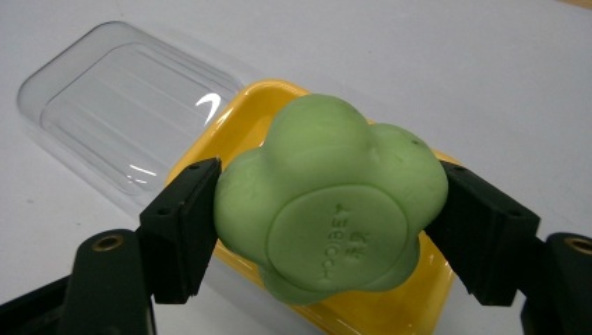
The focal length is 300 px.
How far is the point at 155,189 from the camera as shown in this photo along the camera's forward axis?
0.178m

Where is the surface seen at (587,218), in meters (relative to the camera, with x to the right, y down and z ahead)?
(0.157, 0.028, 0.162)

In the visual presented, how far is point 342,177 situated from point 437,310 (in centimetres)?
8.2

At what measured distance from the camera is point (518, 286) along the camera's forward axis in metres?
0.069

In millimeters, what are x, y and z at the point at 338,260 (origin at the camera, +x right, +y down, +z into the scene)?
(11, 23, 75)

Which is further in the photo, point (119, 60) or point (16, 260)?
point (119, 60)

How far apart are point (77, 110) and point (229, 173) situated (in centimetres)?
18.9

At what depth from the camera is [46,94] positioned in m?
0.215

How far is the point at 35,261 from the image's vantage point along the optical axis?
16.3 centimetres

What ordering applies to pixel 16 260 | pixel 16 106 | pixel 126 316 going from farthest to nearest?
pixel 16 106 → pixel 16 260 → pixel 126 316

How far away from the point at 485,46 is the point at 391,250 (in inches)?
8.43

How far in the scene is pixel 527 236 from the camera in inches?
2.60

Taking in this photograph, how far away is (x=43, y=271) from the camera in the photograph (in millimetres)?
160

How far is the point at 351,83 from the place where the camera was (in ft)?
0.686

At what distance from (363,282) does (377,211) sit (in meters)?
0.021

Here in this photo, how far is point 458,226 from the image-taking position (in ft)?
0.259

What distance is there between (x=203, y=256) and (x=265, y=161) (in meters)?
0.029

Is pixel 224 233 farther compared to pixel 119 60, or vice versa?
pixel 119 60

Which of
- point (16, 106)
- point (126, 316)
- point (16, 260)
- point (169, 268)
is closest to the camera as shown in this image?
point (126, 316)

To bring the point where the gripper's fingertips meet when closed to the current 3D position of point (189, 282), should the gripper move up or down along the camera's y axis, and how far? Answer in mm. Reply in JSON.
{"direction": "down", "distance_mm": 20}

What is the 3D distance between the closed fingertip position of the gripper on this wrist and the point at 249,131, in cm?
7.4

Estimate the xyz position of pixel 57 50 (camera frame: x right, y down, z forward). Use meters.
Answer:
(-0.184, -0.090, 0.234)

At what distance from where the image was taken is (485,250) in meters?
0.070

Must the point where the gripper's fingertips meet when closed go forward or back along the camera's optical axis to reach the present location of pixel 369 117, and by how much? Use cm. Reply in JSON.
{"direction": "forward", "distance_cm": 8.4}

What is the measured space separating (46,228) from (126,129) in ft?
0.238

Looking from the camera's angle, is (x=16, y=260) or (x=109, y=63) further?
(x=109, y=63)

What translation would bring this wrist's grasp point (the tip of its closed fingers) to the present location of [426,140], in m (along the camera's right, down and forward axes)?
(0.072, -0.023, 0.075)
